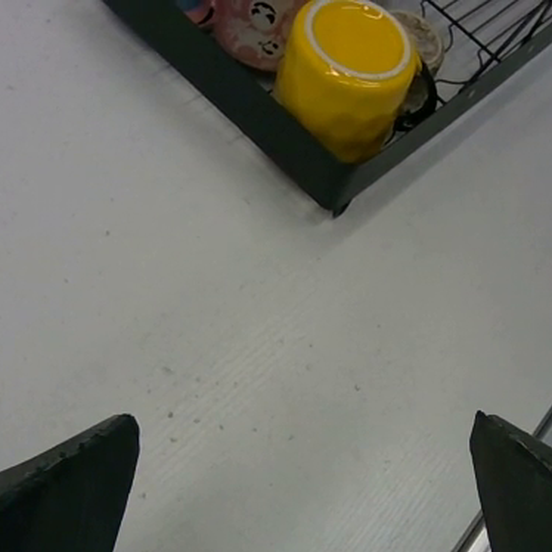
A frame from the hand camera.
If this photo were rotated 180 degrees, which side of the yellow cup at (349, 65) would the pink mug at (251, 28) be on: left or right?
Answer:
right
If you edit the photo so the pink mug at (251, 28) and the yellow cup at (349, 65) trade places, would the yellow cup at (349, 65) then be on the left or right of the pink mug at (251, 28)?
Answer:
left
